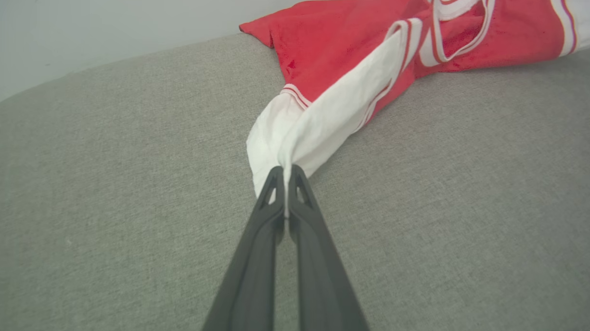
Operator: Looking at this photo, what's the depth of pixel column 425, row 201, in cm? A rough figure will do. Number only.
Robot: 18
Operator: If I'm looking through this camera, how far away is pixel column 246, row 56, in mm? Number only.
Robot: 291
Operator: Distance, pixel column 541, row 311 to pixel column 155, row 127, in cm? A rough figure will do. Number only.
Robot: 33
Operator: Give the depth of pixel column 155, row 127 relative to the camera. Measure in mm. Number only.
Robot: 224
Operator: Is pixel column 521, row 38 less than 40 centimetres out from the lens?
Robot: Yes
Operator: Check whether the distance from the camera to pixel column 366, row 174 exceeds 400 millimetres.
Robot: No
